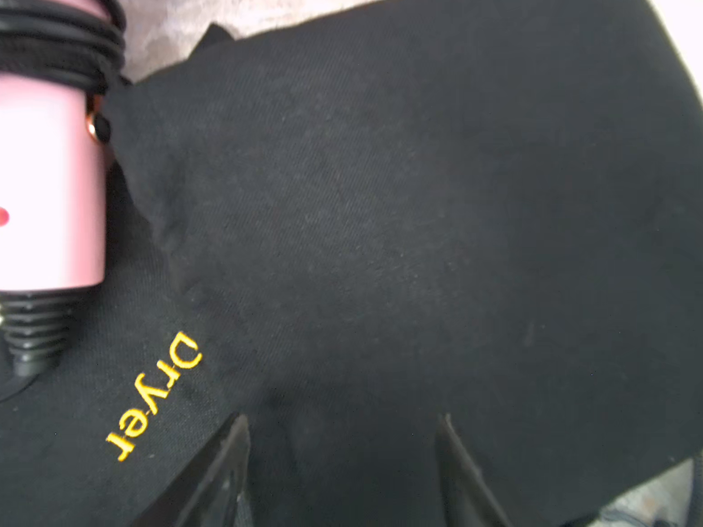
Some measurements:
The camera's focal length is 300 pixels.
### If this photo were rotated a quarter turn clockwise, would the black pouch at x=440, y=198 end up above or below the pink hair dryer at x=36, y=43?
below

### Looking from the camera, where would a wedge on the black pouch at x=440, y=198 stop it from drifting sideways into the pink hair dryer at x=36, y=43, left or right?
left

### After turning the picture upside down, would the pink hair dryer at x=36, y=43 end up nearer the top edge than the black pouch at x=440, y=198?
no

